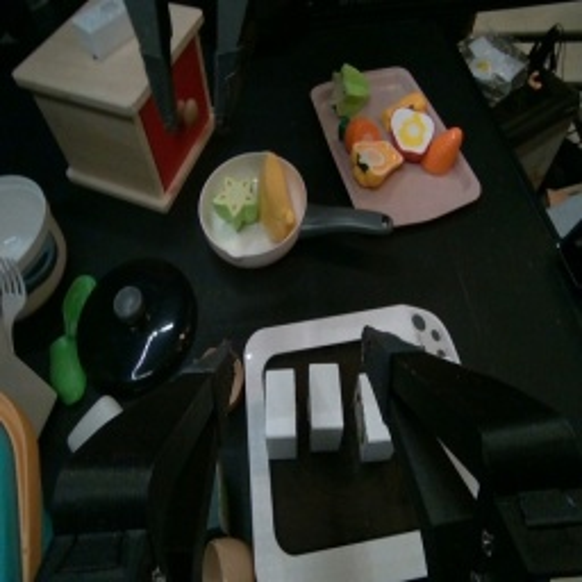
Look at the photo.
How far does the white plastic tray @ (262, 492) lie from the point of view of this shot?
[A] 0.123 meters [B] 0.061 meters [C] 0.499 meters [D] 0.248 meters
[D] 0.248 meters
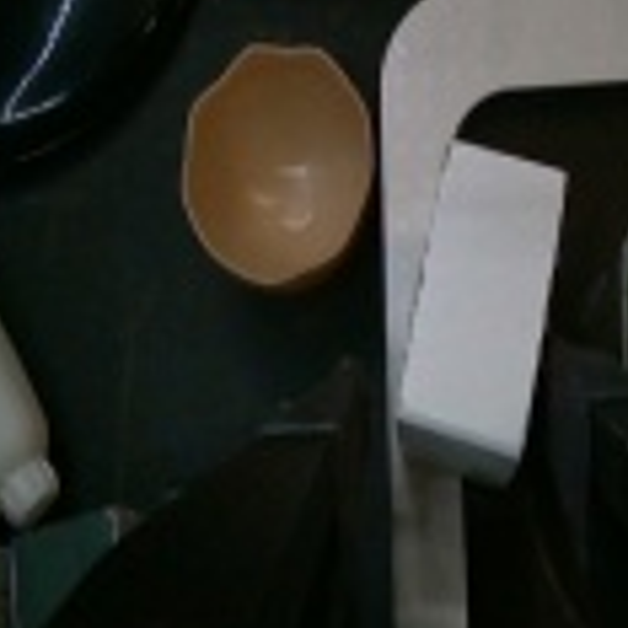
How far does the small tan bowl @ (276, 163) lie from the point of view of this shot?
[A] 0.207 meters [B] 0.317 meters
[A] 0.207 meters
